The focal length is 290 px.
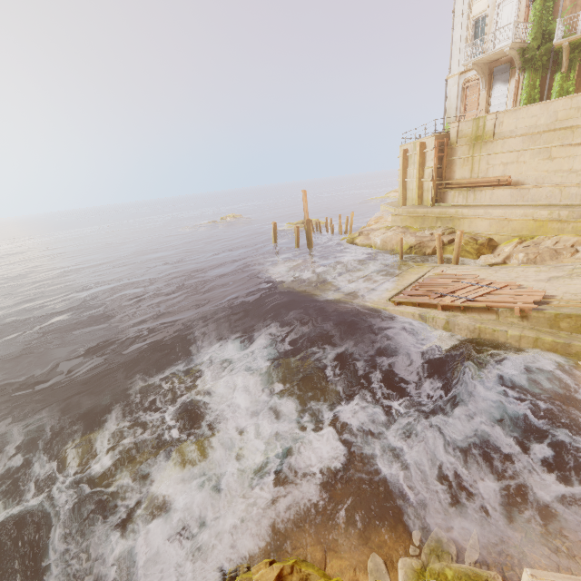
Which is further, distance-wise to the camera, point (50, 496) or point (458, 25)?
point (458, 25)

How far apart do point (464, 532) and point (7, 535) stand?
10.0 m

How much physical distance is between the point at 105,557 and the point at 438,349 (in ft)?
37.6

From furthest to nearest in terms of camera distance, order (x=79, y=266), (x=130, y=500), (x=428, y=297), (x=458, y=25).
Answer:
(x=79, y=266), (x=458, y=25), (x=428, y=297), (x=130, y=500)

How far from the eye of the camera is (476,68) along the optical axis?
21.7m

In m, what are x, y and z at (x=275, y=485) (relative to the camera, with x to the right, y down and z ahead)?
(-0.34, 4.38, 6.53)

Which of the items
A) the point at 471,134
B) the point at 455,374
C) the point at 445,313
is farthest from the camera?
the point at 471,134

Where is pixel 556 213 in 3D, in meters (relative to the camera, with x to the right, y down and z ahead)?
(14.47, -4.17, 15.78)

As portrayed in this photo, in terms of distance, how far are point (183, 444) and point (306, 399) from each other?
3729 millimetres

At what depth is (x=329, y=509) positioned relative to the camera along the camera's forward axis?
19.2 ft

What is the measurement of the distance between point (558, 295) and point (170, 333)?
17.2 metres

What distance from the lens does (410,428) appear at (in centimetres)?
790

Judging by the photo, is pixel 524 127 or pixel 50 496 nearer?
pixel 50 496

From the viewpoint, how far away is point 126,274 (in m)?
29.6

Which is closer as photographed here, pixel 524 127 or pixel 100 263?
pixel 524 127

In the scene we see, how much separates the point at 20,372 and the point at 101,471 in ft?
33.4

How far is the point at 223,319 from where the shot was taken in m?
16.8

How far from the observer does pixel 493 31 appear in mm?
19500

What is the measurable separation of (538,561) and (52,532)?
987cm

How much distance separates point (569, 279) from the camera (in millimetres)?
11500

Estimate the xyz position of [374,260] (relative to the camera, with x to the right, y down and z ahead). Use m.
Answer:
(6.76, -2.45, 23.38)

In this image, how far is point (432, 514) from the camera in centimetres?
564

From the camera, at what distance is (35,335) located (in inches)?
698
